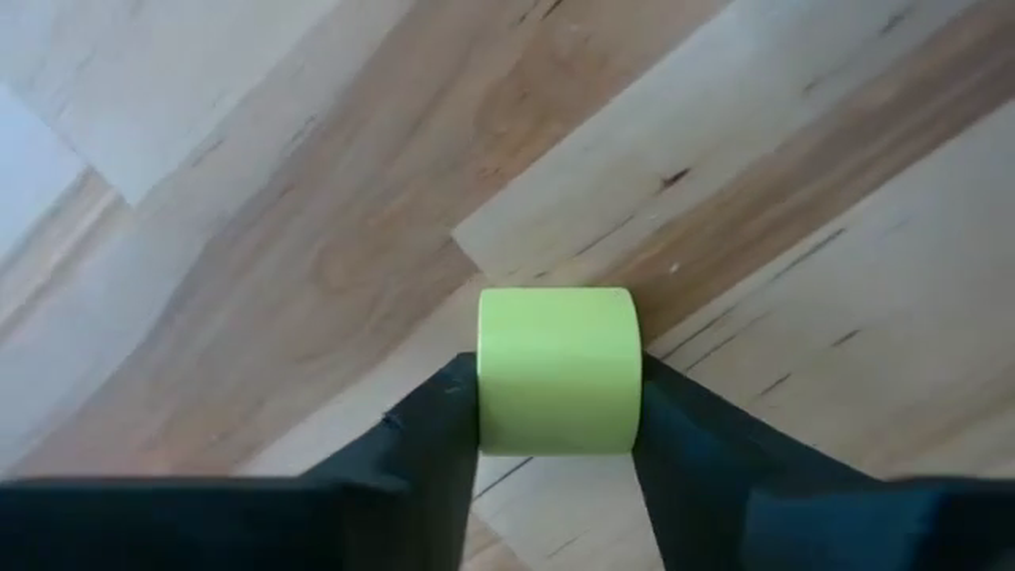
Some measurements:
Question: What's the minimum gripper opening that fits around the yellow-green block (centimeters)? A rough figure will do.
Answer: about 3 cm

